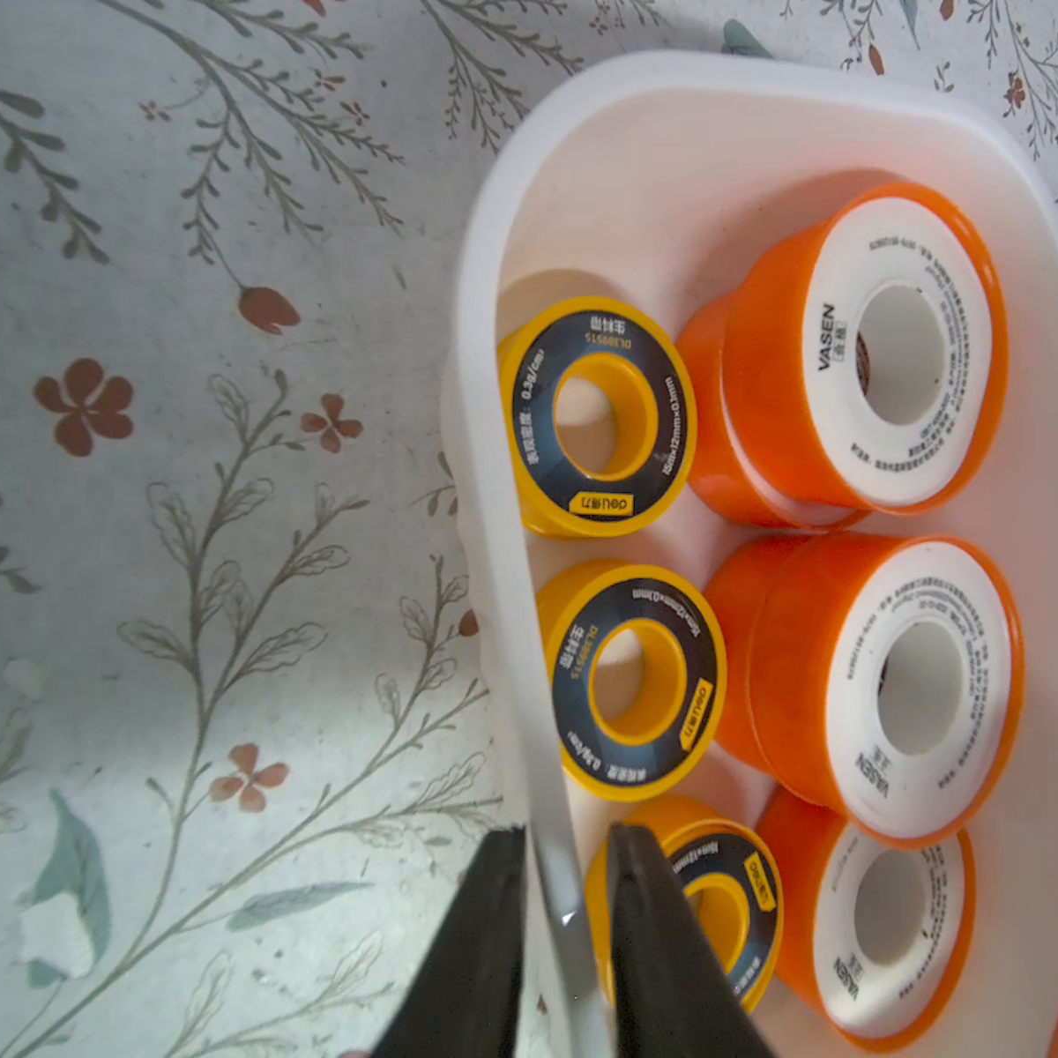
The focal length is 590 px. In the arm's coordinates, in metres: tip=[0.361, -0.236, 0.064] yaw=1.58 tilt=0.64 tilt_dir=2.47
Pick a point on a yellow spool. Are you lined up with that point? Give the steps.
Yellow spool: at (592, 339)
Spot straight below the gripper: (481, 737)
Error right in the image ≈ 0.021 m
Error up in the image ≈ 0.092 m
Image right, in the arm's axes = (cos(yaw), sin(yaw)) = (cos(1.58), sin(1.58)) = (-0.009, 1.000)
Image up, in the arm's axes = (-sin(yaw), cos(yaw)) = (-1.000, -0.009)
Move = error right * image right + error up * image up = 0.021 * (-0.009, 1.000) + 0.092 * (-1.000, -0.009) = (-0.092, 0.020) m
Goal = tip + move = (0.361, -0.236) + (-0.092, 0.020) = (0.269, -0.216) m
Length of the move = sqrt((-0.092)^2 + 0.020^2) = 0.094 m
Lined up (within 0.02 m)? 0.094 >= 0.02, so no
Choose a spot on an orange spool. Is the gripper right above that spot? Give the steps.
Orange spool: at (880, 909)
Spot straight below the gripper: (481, 737)
Error right in the image ≈ 0.112 m
Error up in the image ≈ -0.056 m
Image right, in the arm's axes = (cos(yaw), sin(yaw)) = (cos(1.58), sin(1.58)) = (-0.009, 1.000)
Image up, in the arm's axes = (-sin(yaw), cos(yaw)) = (-1.000, -0.009)
Move = error right * image right + error up * image up = 0.112 * (-0.009, 1.000) + (-0.056) * (-1.000, -0.009) = (0.055, 0.113) m
Goal = tip + move = (0.361, -0.236) + (0.055, 0.113) = (0.416, -0.123) m
Length of the move = sqrt(0.055^2 + 0.113^2) = 0.126 m
Lined up (within 0.02 m)? 0.126 >= 0.02, so no
